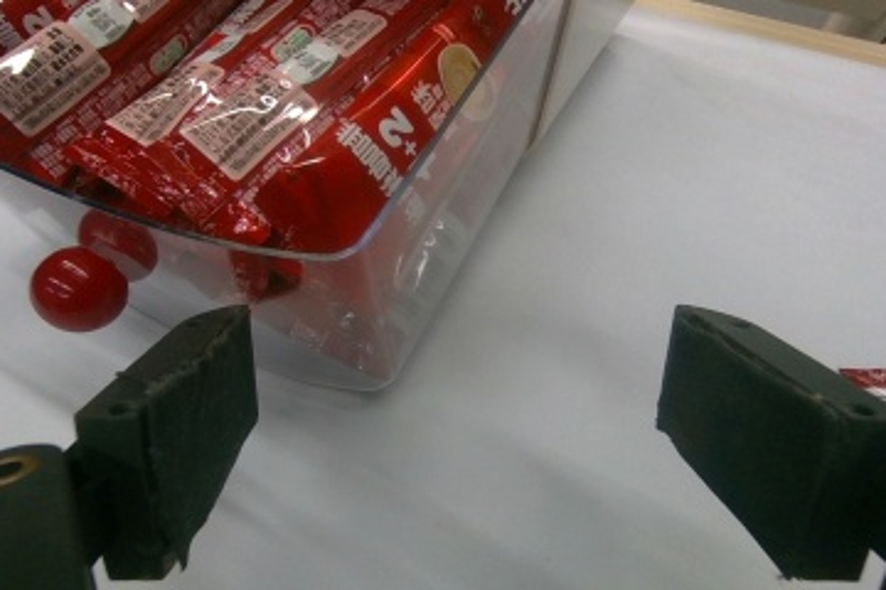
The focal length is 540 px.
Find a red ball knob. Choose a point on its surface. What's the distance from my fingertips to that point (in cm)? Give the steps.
Where the fingertips would meet: pixel (452, 326), depth ≈ 11.2 cm
Red ball knob: pixel (79, 286), depth ≈ 10.5 cm
Forward = object depth − fingertip depth = 10.5 − 11.2 = -0.7 cm
Right of the fingertips ≈ -7.4 cm
Down from the fingertips ≈ -0.8 cm
Total distance = √(forward² + right² + down²) = √((-0.7)² + (-7.4)² + (-0.8)²) = 7.5 cm
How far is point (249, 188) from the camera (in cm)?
10.5
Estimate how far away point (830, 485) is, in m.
0.063
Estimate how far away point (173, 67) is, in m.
0.137
